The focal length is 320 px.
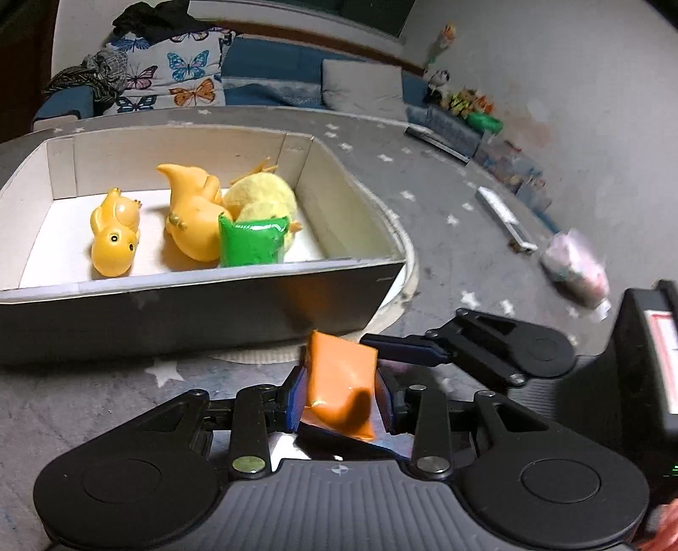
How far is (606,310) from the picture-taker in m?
0.42

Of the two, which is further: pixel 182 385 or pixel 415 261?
pixel 415 261

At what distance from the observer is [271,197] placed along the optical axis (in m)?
0.22

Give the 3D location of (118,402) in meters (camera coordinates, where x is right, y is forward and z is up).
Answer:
(-0.128, 0.141, -0.060)

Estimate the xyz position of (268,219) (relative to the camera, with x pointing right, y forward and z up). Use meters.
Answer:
(-0.047, 0.193, 0.050)

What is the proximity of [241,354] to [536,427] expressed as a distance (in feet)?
0.55

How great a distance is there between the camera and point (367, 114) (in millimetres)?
1744

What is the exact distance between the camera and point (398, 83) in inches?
70.67

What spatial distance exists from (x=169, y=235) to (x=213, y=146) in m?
0.10

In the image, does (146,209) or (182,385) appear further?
(146,209)

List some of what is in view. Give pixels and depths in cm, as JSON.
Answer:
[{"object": "grey box", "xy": [190, 313], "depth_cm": 14.5}, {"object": "orange packet", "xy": [340, 384], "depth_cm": 16.9}]

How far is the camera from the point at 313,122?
1.671 ft

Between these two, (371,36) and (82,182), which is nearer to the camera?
(82,182)

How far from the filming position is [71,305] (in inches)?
4.09

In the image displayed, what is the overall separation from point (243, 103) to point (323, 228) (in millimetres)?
1502

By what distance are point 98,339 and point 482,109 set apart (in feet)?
8.39

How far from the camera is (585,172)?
4.780 ft

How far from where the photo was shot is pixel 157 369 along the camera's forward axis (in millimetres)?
163
